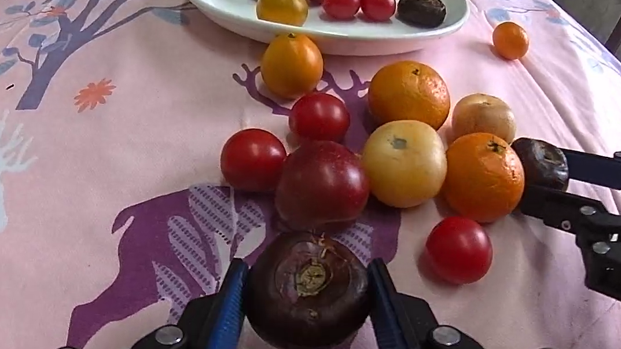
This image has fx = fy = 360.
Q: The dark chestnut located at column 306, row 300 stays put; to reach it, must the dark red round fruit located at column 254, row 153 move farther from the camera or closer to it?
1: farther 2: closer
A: 2
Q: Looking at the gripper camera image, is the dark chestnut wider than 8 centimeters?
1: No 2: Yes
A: 1
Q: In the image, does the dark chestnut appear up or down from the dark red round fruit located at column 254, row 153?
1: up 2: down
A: 2
